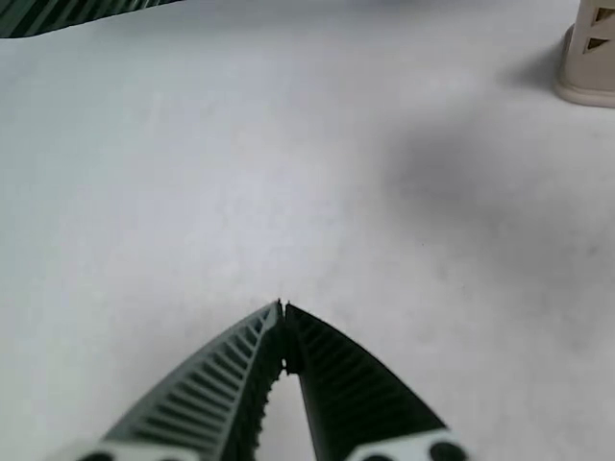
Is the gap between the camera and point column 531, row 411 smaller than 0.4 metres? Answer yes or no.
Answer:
Yes
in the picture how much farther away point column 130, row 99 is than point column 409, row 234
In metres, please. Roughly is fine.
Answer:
Roughly 0.13 metres
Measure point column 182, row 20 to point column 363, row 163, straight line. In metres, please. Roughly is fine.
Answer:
Roughly 0.26 metres
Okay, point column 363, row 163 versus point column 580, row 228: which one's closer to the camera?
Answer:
Point column 580, row 228
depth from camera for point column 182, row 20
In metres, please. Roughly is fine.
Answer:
Roughly 0.40 metres
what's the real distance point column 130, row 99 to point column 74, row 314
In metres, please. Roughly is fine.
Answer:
Roughly 0.19 metres
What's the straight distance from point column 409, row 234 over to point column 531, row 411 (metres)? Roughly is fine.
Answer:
Roughly 0.09 metres
